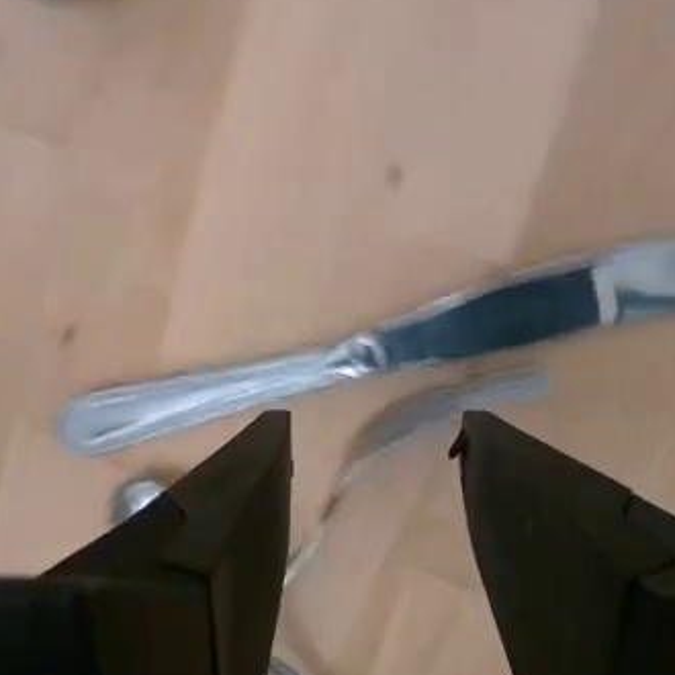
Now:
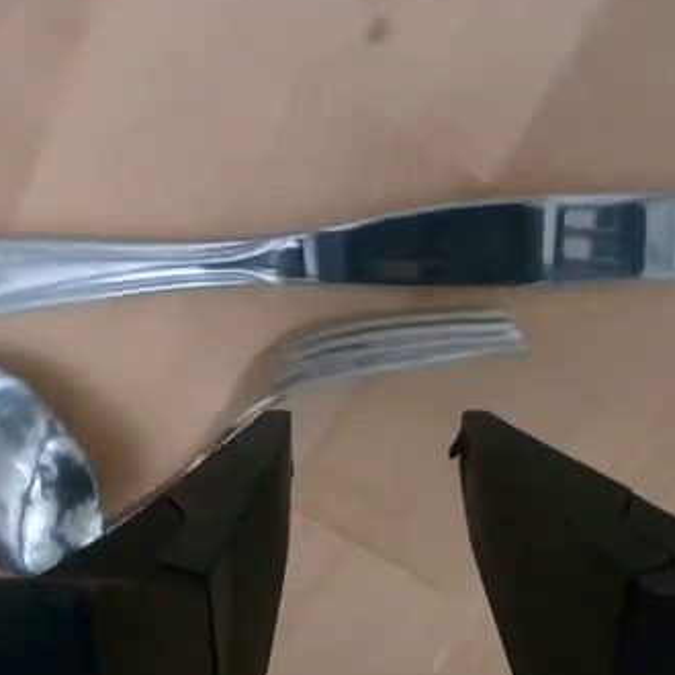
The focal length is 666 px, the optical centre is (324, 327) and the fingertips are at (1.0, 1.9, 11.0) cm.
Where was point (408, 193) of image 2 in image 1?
[445, 284]
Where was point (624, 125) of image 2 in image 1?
[608, 197]
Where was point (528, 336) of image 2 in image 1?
[560, 380]
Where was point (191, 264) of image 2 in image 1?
[289, 375]
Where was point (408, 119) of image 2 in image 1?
[433, 231]
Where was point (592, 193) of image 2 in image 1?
[596, 253]
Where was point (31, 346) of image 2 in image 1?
[179, 461]
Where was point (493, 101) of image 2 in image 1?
[496, 203]
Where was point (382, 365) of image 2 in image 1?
[440, 424]
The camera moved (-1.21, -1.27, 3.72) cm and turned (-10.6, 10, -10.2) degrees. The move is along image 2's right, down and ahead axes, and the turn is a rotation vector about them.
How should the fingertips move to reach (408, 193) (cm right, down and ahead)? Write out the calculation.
Match in image 1: (445, 284)
Lens distortion: small
Corrected for the turn = (445, 284) rotated by (10.6, -10, 10.2) degrees = (346, 172)
Shift in x = 346 - 408 = -62 px
Pixels from centre = 346 - 324 = 22 px
Depth = (focal length × move right - pixels from centre × move ahead) / shift = (666 × (-1.21) - 22 × 3.72) / (-62) = (-805.86 - 81.84) / (-62) = -887.7 / (-62) = 14.3 cm
Right of the camera = (x - centre x) × depth / focal length = (408 - 324) × 14.3 / 666 = 1.8 cm
Down from the camera = (y - centre y) × depth / focal length = (193 - 327) × 14.3 / 666 = -2.9 cm
Offset = (right, down, depth) - fingertips = (1.8, -2.9, 14.3) - (1.0, 1.9, 11.0) = (0.8, -4.8, 3.3) cm
Is that point where the fingertips would close? no
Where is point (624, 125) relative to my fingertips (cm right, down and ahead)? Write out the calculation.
Match in image 1: (608, 197)
Lens distortion: small
Corrected for the turn = (608, 197) rotated by (10.6, -10, 10.2) degrees = (518, 118)
Shift in x = 518 - 624 = -106 px
Pixels from centre = 518 - 324 = 194 px
Depth = (focal length × move right - pixels from centre × move ahead) / shift = (666 × (-1.21) - 194 × 3.72) / (-106) = (-805.86 - 721.68) / (-106) = -1527.54 / (-106) = 14.4 cm
Right of the camera = (x - centre x) × depth / focal length = (624 - 324) × 14.4 / 666 = 6.5 cm
Down from the camera = (y - centre y) × depth / focal length = (125 - 327) × 14.4 / 666 = -4.4 cm
Offset = (right, down, depth) - fingertips = (6.5, -4.4, 14.4) - (1.0, 1.9, 11.0) = (5.5, -6.3, 3.4) cm
Is that point where the fingertips would close? no
